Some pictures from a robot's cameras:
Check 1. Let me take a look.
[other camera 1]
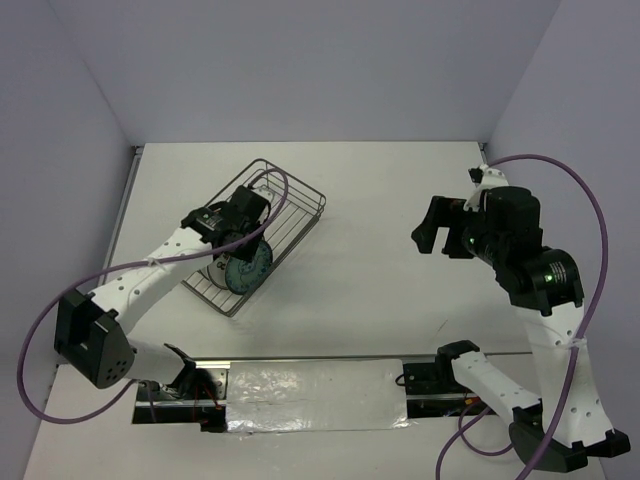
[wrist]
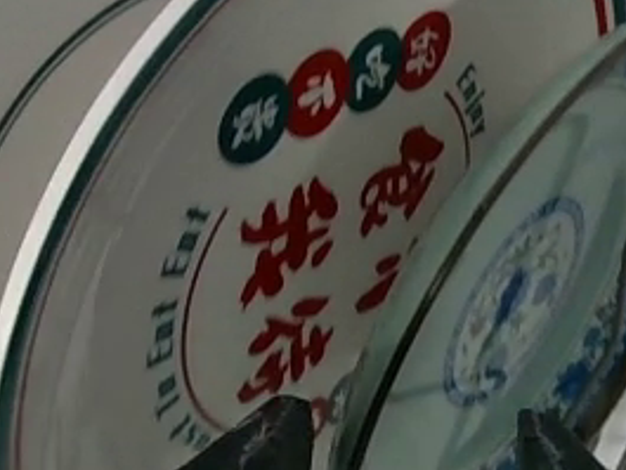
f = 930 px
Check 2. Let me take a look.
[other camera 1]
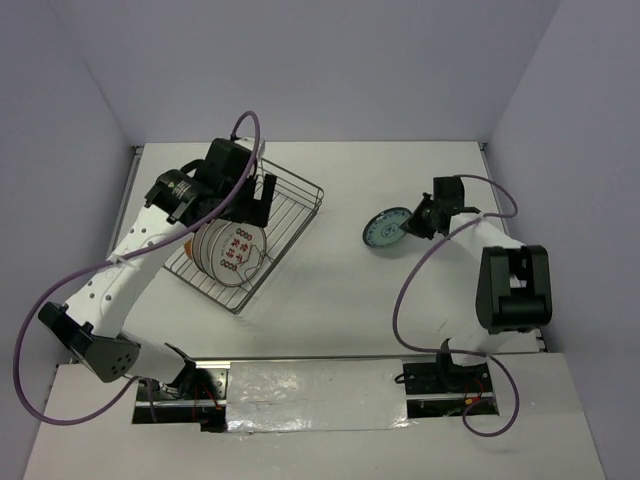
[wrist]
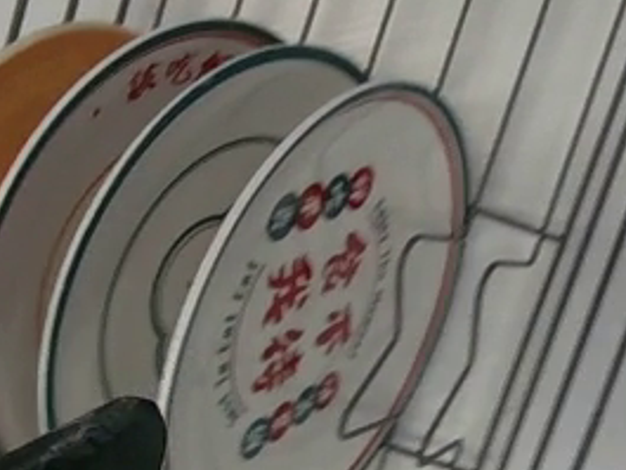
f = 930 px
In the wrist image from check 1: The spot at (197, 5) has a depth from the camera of 14 cm.
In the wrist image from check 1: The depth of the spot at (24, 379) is 13 cm.
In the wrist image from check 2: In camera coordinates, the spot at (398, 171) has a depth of 35 cm.
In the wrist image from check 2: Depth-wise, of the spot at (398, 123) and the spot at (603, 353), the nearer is the spot at (398, 123).
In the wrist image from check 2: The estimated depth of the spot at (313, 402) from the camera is 35 cm.
